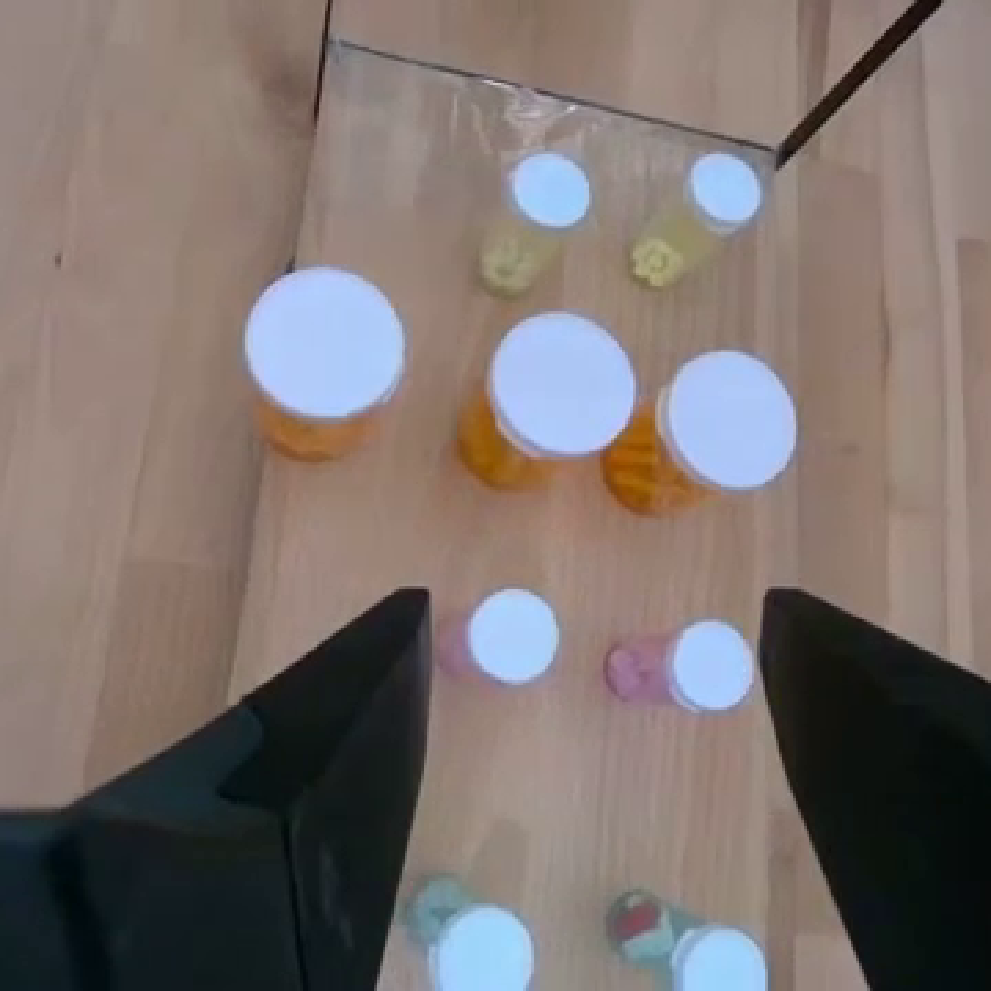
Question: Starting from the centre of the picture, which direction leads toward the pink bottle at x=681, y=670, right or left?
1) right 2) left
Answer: 1) right

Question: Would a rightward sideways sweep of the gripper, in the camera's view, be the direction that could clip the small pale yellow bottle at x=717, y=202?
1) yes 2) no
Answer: 1) yes

